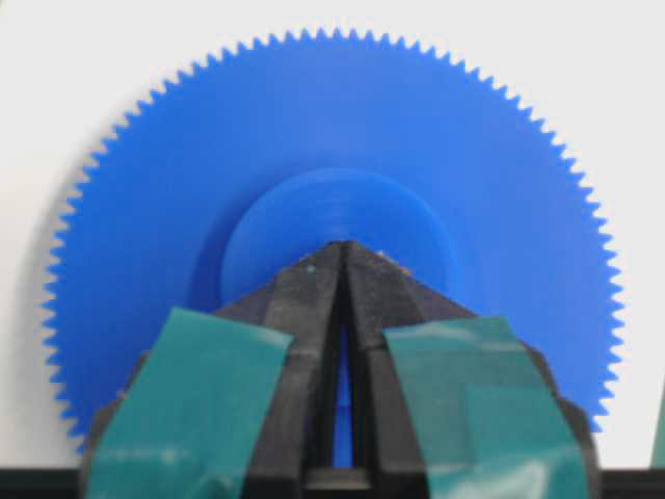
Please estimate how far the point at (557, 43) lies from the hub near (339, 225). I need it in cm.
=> 6.1cm
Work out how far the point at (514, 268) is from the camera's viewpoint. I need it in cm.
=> 15.3cm
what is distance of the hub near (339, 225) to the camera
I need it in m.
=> 0.154m
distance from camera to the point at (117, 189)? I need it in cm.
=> 14.9cm
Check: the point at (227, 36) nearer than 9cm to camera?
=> No
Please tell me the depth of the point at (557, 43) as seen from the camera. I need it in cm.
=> 13.7cm
